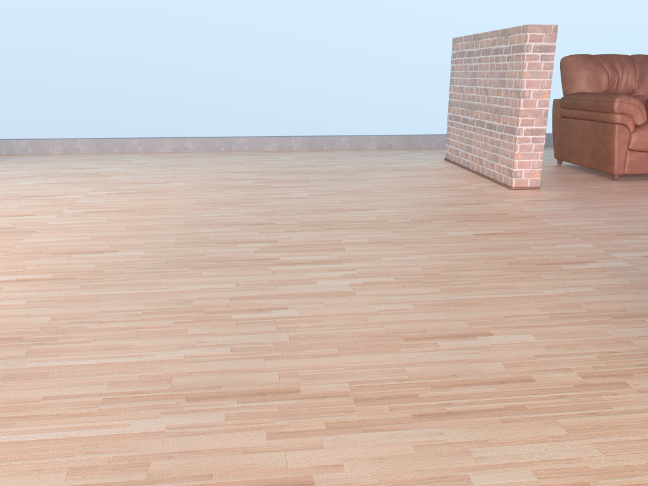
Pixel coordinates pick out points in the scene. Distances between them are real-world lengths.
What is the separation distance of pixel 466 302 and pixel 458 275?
10.9 inches

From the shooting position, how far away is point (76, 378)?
1.45 metres

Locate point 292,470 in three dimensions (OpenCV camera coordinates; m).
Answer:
(-0.06, 0.45, 1.12)

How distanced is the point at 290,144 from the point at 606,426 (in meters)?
4.84

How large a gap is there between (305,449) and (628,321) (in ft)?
3.92

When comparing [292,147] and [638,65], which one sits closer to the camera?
[638,65]

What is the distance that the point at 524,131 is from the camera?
3.73 m

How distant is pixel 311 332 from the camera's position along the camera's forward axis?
5.62 feet

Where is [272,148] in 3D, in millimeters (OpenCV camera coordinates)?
(-530, -972, 5766)

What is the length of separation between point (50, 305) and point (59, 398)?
2.11 feet

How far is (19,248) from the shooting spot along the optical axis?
99.7 inches

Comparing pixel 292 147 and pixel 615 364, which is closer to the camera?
pixel 615 364

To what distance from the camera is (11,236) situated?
2.71m

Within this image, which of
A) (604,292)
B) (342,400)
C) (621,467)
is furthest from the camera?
(604,292)

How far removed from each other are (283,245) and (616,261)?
56.5 inches

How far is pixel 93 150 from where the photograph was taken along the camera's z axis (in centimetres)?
556

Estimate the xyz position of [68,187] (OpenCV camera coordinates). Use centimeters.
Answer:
(-177, -38, 388)

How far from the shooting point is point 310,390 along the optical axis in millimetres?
1397

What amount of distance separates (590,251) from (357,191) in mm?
1639

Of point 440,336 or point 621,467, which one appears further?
point 440,336

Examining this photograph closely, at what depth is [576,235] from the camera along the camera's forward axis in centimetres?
275

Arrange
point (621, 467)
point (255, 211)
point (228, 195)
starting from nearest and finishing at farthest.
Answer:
point (621, 467) → point (255, 211) → point (228, 195)

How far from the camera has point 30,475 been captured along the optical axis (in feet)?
3.61
